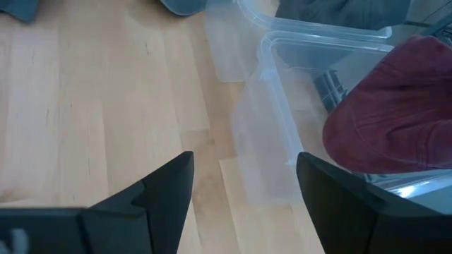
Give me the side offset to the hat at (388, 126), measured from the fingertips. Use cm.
right 19.2

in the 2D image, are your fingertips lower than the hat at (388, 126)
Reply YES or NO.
YES

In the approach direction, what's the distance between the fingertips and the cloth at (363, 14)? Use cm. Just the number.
23.6

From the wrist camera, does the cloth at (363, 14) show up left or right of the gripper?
right

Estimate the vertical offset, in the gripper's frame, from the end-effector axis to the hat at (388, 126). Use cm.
down 4.3

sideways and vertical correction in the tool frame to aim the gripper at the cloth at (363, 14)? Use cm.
right 16.9; up 9.0

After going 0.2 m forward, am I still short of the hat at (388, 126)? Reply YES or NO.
NO

